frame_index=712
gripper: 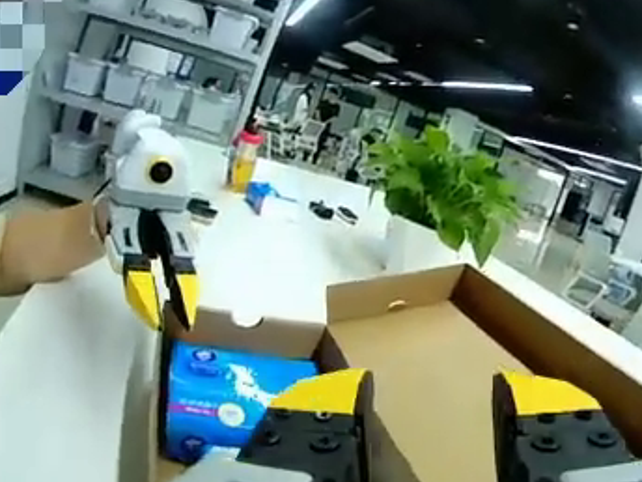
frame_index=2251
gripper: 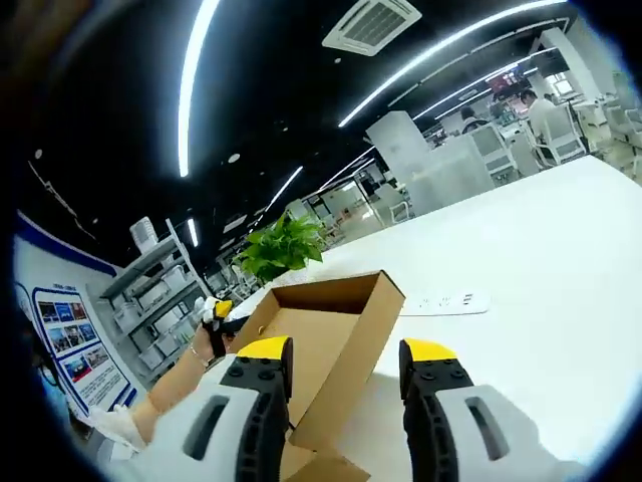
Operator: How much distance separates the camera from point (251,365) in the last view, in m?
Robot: 0.08 meters
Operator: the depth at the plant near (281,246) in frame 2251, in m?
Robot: 0.75 meters
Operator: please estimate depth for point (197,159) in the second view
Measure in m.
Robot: 2.26 meters
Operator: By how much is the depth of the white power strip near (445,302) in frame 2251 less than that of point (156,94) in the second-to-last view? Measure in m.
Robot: 1.98 meters
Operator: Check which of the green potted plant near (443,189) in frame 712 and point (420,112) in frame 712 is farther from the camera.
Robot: Point (420,112) in frame 712
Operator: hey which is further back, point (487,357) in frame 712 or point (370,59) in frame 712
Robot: Point (370,59) in frame 712
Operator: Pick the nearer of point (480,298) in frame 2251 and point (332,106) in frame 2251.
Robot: Point (480,298) in frame 2251
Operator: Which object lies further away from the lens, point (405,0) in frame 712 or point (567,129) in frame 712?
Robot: Point (567,129) in frame 712
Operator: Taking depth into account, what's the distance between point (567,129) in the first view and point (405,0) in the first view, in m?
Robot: 2.67 meters
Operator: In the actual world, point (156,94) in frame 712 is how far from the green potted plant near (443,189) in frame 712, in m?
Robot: 2.24 meters
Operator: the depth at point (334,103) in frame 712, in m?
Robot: 5.06 meters
